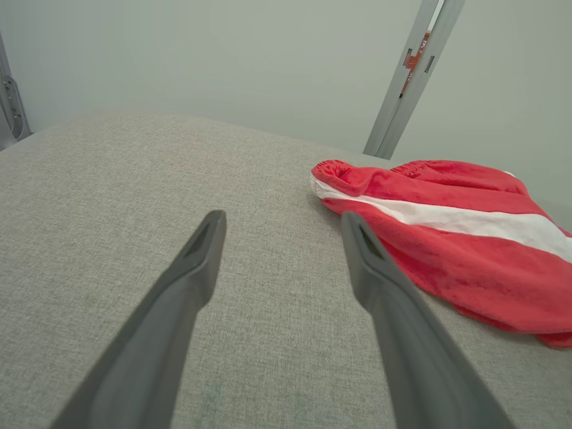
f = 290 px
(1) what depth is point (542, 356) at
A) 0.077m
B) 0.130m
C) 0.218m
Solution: C
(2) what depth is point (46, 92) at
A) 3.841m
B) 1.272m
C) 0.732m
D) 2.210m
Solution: C
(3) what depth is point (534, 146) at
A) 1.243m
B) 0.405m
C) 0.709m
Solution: C
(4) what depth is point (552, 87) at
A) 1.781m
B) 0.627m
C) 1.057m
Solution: B
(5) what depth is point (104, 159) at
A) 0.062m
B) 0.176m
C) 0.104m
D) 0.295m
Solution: D
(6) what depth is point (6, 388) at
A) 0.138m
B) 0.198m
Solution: A
